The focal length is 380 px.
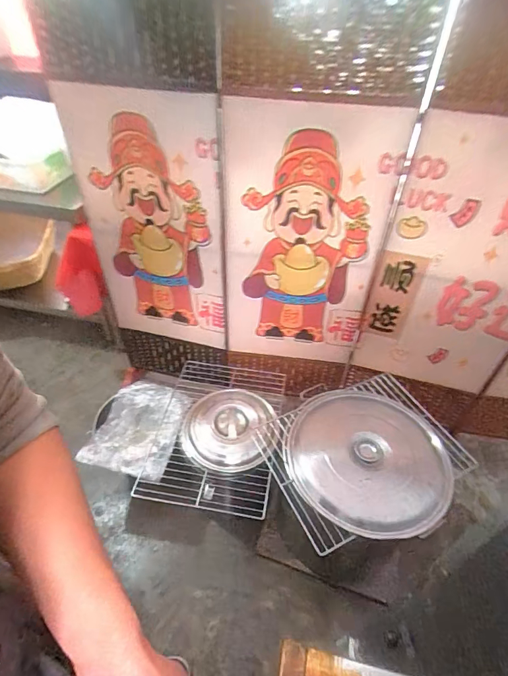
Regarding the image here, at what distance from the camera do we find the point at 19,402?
37.5cm

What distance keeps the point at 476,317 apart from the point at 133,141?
120.4 cm

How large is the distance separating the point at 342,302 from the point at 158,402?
796 millimetres

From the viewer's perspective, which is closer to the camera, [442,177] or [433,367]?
[442,177]

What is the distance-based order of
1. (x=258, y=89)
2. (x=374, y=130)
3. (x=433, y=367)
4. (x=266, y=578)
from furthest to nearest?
(x=433, y=367) → (x=266, y=578) → (x=258, y=89) → (x=374, y=130)

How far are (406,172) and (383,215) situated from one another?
0.399 ft

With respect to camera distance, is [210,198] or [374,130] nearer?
[374,130]

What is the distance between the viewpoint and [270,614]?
125.1cm

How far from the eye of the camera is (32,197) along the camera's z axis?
5.152ft

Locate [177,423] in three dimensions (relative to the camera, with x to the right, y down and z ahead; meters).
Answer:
(-0.278, 0.314, 1.403)

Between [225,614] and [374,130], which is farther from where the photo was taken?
[225,614]

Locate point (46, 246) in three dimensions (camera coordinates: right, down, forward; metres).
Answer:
(-1.092, -0.481, 2.023)

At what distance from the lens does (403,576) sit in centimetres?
125.7

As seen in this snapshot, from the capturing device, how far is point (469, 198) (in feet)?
3.374

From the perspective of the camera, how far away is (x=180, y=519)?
1.418 m

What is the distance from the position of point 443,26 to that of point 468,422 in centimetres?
136.2

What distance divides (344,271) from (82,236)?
3.319 feet

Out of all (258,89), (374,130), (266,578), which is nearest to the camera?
(374,130)

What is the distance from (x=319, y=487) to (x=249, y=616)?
52.5cm

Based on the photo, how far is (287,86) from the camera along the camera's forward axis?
1.069m

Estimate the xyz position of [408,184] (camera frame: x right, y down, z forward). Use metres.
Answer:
(0.426, -0.424, 1.059)

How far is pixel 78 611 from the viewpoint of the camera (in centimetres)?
35.2

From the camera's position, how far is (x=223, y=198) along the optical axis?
115.0 centimetres
